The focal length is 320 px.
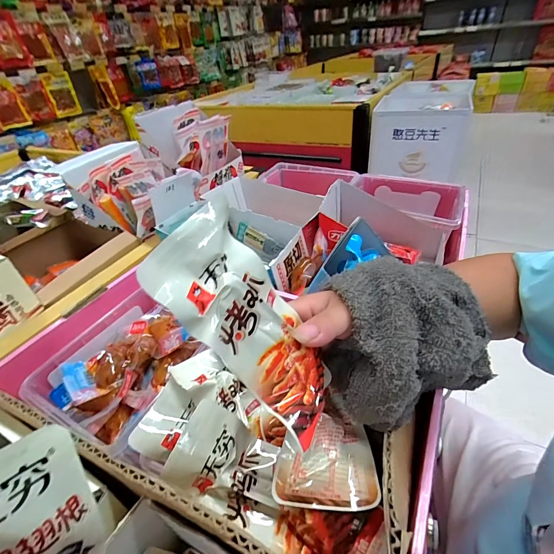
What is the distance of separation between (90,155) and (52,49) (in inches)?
89.75

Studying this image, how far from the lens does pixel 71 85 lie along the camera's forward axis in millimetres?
2146

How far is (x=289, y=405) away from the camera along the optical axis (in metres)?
0.20

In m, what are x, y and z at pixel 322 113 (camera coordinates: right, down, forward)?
(0.184, -0.669, 1.301)

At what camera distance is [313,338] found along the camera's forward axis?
0.20 metres

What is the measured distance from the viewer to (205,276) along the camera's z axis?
17.9 centimetres

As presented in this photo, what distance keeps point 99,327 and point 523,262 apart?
0.49 metres

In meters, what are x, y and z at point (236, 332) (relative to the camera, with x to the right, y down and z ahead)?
(-0.024, 0.032, 0.185)

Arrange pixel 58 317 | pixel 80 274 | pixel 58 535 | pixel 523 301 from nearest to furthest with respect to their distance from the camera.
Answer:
1. pixel 58 535
2. pixel 523 301
3. pixel 58 317
4. pixel 80 274

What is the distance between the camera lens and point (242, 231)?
518mm

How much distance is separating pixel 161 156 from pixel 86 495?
0.57m

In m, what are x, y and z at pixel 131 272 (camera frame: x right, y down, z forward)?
(-0.200, -0.006, 0.438)

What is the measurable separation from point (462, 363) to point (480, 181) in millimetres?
2596

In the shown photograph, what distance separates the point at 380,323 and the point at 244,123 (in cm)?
148.4

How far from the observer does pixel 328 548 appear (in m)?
0.21

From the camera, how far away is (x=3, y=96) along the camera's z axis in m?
1.90

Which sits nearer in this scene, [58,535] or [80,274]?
[58,535]

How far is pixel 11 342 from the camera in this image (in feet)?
1.16

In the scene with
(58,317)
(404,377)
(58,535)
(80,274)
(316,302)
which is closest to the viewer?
(58,535)

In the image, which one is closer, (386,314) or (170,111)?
(386,314)

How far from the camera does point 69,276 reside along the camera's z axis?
0.42 m

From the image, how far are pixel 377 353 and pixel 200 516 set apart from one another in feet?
0.48

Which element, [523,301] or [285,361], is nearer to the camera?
[285,361]
